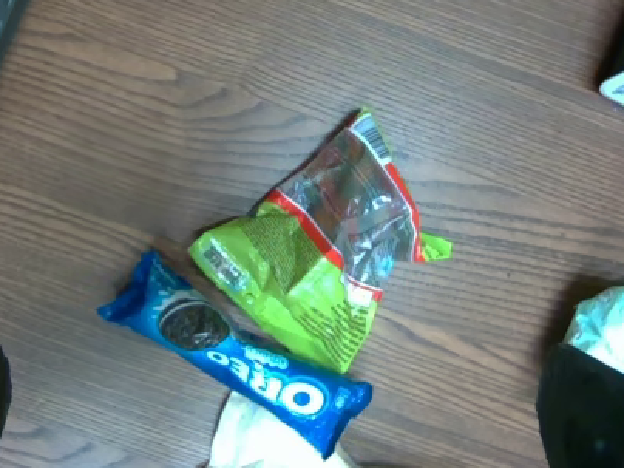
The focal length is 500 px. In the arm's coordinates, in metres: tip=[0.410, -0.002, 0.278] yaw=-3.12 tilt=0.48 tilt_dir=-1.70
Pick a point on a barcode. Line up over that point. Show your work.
Barcode: pixel (365, 128)
Where the gripper would land: (234, 250)
Error right in the picture ≈ 0.091 m
Error up in the picture ≈ 0.087 m
Picture right, in the arm's axes = (cos(yaw), sin(yaw)) = (cos(-3.12), sin(-3.12)) = (-1.000, -0.022)
Picture up, in the arm's axes = (-sin(yaw), cos(yaw)) = (0.022, -1.000)
Move = error right * picture right + error up * picture up = 0.091 * (-1.000, -0.022) + 0.087 * (0.022, -1.000) = (-0.089, -0.089) m
New position = tip + move = (0.410, -0.002) + (-0.089, -0.089) = (0.321, -0.091) m
Length of the move = sqrt((-0.089)^2 + (-0.089)^2) = 0.126 m
Lined up to begin with (within 0.02 m)? 0.126 >= 0.02, so no
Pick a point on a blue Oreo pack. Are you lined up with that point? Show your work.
Blue Oreo pack: pixel (314, 399)
Where the gripper would land: (234, 250)
Error right in the picture ≈ 0.055 m
Error up in the picture ≈ -0.100 m
Picture right, in the arm's axes = (cos(yaw), sin(yaw)) = (cos(-3.12), sin(-3.12)) = (-1.000, -0.022)
Picture up, in the arm's axes = (-sin(yaw), cos(yaw)) = (0.022, -1.000)
Move = error right * picture right + error up * picture up = 0.055 * (-1.000, -0.022) + (-0.100) * (0.022, -1.000) = (-0.057, 0.099) m
New position = tip + move = (0.410, -0.002) + (-0.057, 0.099) = (0.353, 0.097) m
Length of the move = sqrt((-0.057)^2 + 0.099^2) = 0.114 m
Lined up (within 0.02 m)? 0.114 >= 0.02, so no
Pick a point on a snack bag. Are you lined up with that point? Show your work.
Snack bag: pixel (300, 260)
Where the gripper would land: (234, 250)
Error right in the picture ≈ 0.045 m
Error up in the picture ≈ -0.006 m
Picture right, in the arm's axes = (cos(yaw), sin(yaw)) = (cos(-3.12), sin(-3.12)) = (-1.000, -0.022)
Picture up, in the arm's axes = (-sin(yaw), cos(yaw)) = (0.022, -1.000)
Move = error right * picture right + error up * picture up = 0.045 * (-1.000, -0.022) + (-0.006) * (0.022, -1.000) = (-0.045, 0.005) m
New position = tip + move = (0.410, -0.002) + (-0.045, 0.005) = (0.365, 0.003) m
Length of the move = sqrt((-0.045)^2 + 0.005^2) = 0.045 m
Lined up (within 0.02 m)? 0.045 >= 0.02, so no
